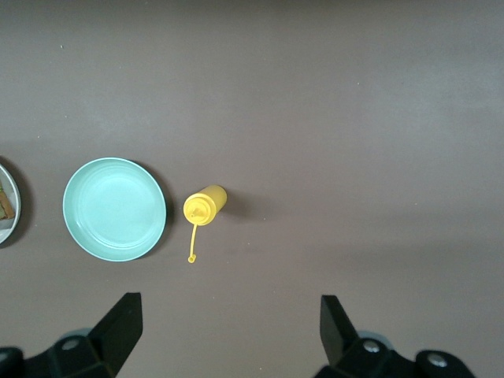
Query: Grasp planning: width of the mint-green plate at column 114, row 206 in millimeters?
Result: That'd be about 196 millimetres.
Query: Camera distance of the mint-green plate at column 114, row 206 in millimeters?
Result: Depth: 584 millimetres.
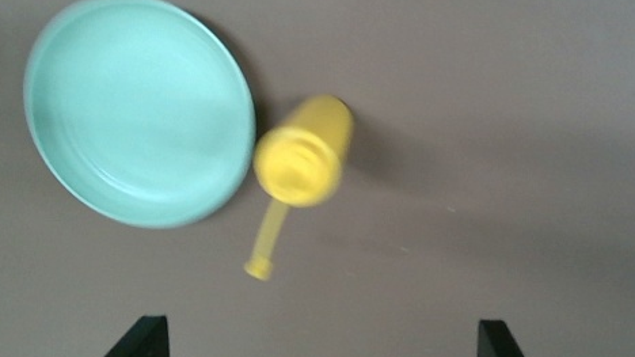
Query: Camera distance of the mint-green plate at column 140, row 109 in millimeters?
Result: Depth: 460 millimetres.
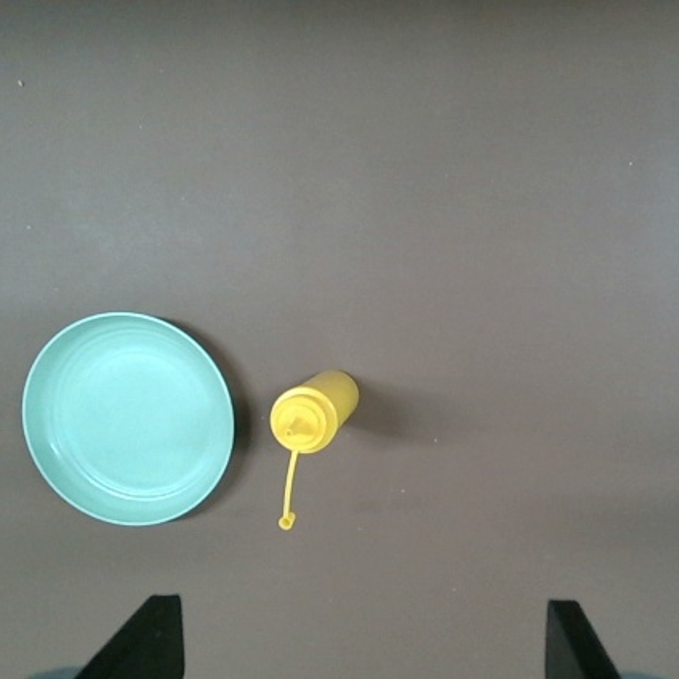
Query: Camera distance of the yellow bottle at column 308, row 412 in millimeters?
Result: Depth: 426 millimetres.
